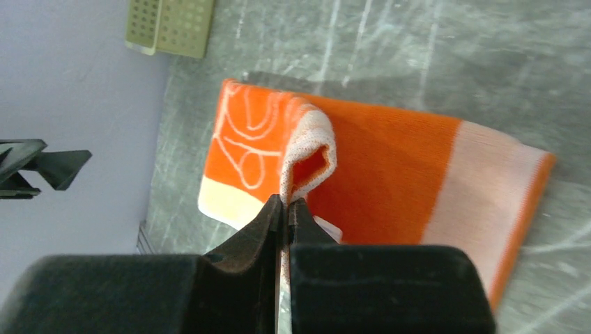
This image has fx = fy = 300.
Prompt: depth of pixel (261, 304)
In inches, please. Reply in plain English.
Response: The range from the camera to pixel (261, 304) is 2.4 inches.

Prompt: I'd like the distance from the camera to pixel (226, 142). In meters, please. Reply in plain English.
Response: From the lens, pixel (226, 142) is about 0.372 meters away.

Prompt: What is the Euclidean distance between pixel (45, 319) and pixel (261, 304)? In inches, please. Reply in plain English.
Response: The distance separating pixel (45, 319) and pixel (261, 304) is roughly 1.5 inches.

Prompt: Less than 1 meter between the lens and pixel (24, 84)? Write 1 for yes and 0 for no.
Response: 1

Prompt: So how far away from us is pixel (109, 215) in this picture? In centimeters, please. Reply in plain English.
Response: From the lens, pixel (109, 215) is about 71.2 centimeters away.

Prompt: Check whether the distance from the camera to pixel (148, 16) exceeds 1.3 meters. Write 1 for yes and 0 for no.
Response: 0

